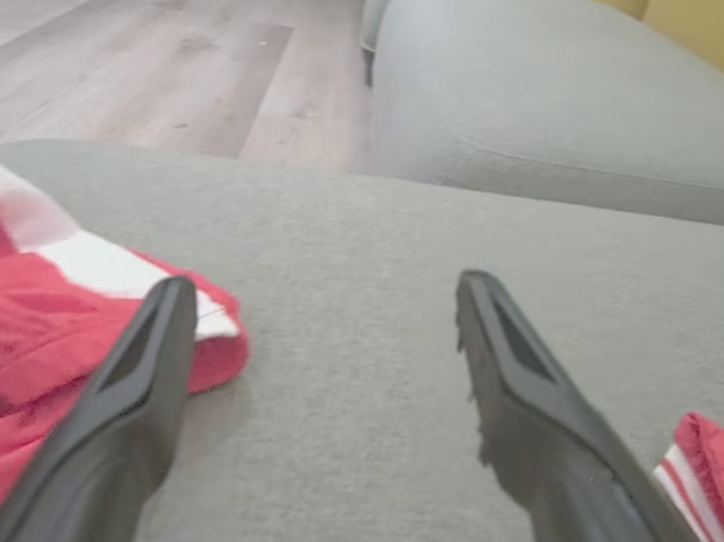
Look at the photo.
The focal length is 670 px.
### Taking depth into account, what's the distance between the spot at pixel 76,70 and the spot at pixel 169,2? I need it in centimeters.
About 89.5 centimeters

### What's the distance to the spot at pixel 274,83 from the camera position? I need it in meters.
About 1.798 meters

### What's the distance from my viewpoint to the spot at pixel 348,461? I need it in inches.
About 10.0 inches

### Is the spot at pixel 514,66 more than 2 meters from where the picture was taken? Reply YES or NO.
NO

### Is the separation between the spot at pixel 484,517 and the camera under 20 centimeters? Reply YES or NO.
NO

